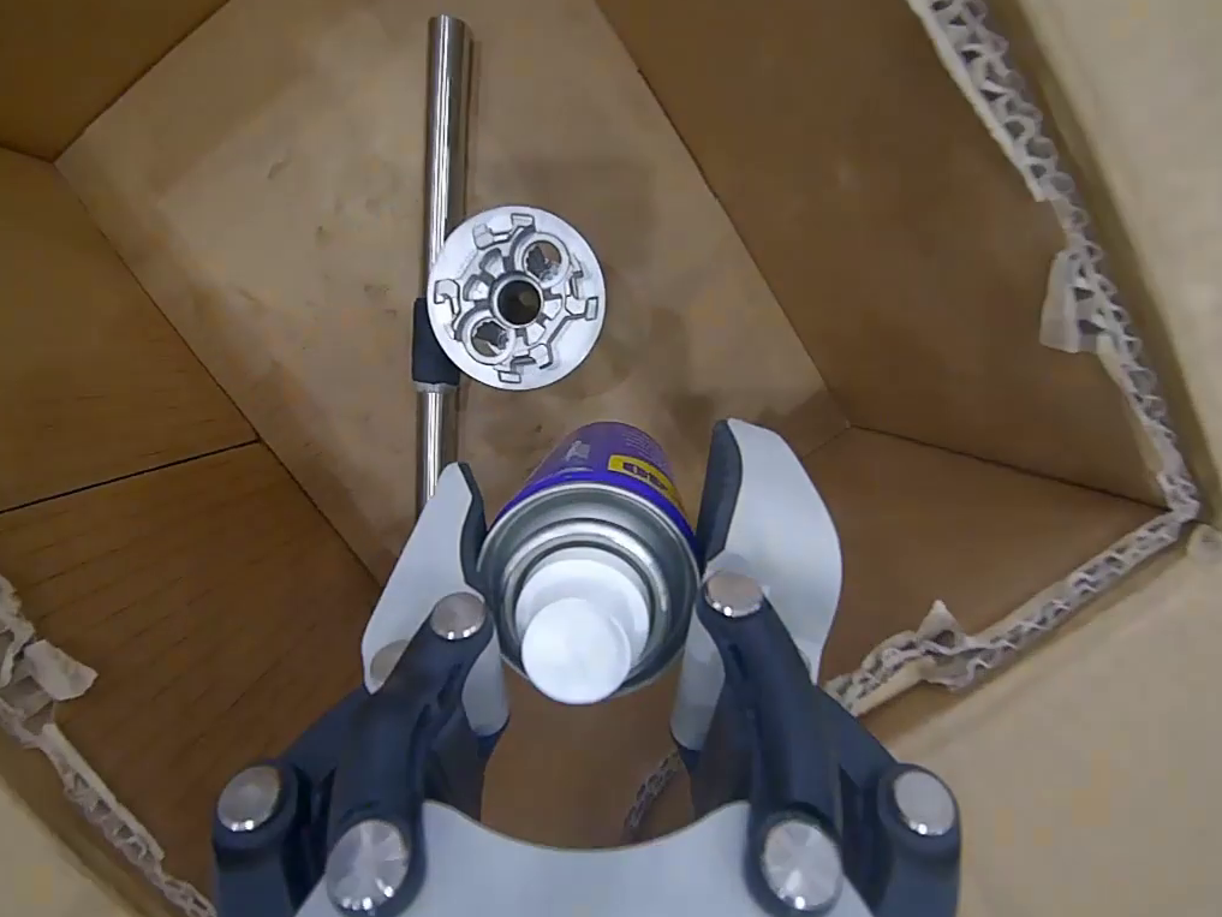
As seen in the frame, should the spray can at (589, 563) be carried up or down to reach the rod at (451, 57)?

up

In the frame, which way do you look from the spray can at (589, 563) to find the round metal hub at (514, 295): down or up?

up

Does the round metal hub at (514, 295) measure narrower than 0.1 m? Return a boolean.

true

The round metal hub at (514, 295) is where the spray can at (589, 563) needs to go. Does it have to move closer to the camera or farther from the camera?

farther

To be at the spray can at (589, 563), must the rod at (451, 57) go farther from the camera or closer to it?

closer

